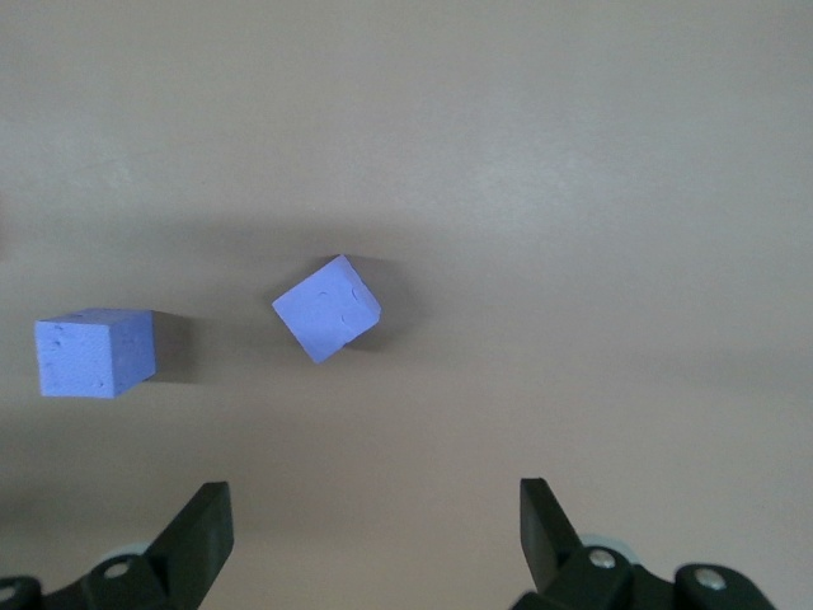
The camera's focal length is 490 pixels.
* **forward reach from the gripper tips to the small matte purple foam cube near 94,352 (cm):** 21.9
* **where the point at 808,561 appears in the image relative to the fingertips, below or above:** below
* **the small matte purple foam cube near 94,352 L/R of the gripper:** left
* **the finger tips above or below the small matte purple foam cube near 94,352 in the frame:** below
